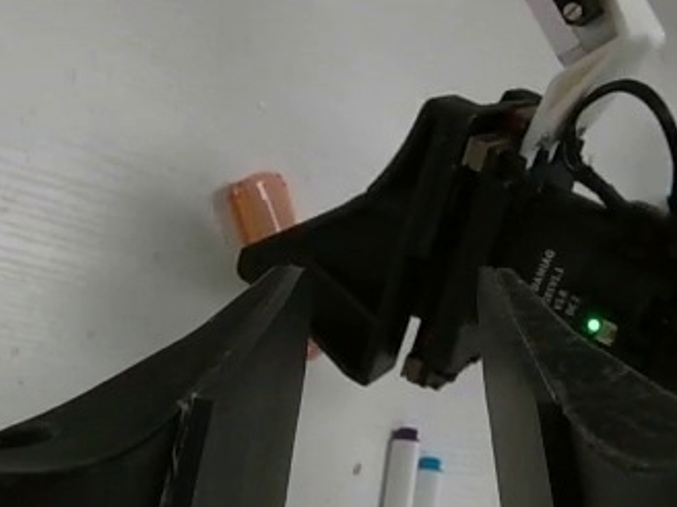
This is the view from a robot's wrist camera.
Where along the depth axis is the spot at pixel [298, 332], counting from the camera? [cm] About 14.3 centimetres
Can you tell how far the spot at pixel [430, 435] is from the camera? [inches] About 16.0 inches
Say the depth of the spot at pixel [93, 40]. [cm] About 33.8 centimetres
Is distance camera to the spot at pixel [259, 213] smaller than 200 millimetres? No
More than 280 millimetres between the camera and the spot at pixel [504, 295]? No
